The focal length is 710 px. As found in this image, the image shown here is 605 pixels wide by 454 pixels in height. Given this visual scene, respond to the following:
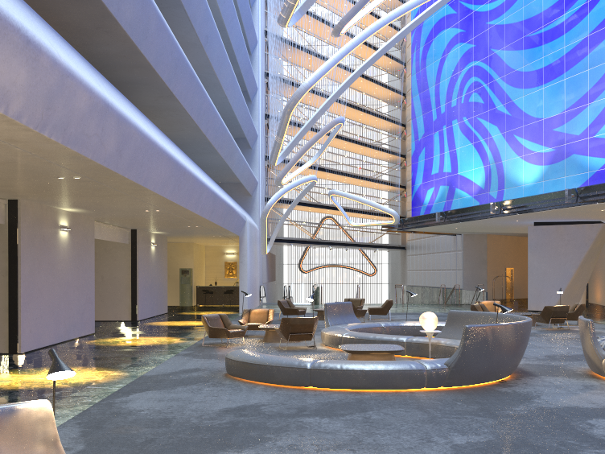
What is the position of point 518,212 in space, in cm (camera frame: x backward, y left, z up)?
(-2988, -899, 57)

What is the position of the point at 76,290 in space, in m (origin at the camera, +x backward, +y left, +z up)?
(-19.41, 6.21, -1.75)

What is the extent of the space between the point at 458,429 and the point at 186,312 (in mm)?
25149

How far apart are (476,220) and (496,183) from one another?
2185 millimetres

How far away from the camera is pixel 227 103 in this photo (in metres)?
31.5

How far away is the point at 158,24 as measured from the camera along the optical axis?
551 inches

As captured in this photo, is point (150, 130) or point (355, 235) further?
point (355, 235)

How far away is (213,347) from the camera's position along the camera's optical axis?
55.6 ft

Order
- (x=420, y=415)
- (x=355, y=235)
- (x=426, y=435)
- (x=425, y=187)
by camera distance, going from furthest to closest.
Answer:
(x=355, y=235), (x=425, y=187), (x=420, y=415), (x=426, y=435)

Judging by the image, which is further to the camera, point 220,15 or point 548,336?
point 220,15

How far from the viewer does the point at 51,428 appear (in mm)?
4372

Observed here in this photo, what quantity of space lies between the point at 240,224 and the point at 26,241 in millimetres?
15245

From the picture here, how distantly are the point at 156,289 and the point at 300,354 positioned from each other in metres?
15.4

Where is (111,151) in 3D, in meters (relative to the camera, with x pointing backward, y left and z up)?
(-11.18, 2.98, 1.17)

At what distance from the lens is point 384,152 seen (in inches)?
2279

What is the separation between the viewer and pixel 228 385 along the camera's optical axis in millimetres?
11193

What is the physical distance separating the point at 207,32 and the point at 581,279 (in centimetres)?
2058

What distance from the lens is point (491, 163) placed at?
3350 cm

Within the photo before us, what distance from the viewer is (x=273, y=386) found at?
36.2 ft

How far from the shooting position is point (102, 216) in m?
20.7

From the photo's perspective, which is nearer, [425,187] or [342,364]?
[342,364]

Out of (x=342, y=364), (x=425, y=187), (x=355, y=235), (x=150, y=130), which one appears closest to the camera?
(x=342, y=364)

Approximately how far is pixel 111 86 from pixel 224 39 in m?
20.0
